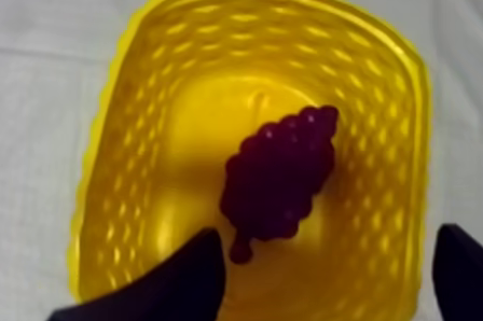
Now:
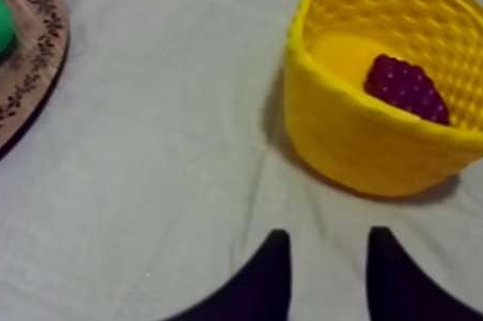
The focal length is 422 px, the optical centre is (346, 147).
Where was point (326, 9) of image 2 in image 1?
[177, 62]
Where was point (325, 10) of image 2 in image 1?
[176, 64]
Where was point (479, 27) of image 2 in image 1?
[405, 74]
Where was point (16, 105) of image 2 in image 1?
out of view
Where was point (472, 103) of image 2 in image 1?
[379, 214]
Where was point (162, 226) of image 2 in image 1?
out of view
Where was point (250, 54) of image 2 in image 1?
hidden
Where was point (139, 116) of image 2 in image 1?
[3, 266]
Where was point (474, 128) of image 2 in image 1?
[374, 260]
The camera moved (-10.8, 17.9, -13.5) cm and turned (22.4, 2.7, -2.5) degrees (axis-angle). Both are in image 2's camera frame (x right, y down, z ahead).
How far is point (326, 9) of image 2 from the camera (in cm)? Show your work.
Match in image 1: (177, 62)
Lens distortion: too large to triangulate
Estimated depth ≈ 40.0 cm
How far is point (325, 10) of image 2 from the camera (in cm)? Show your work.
Match in image 1: (176, 64)
Lens distortion: too large to triangulate
Estimated depth ≈ 40.0 cm
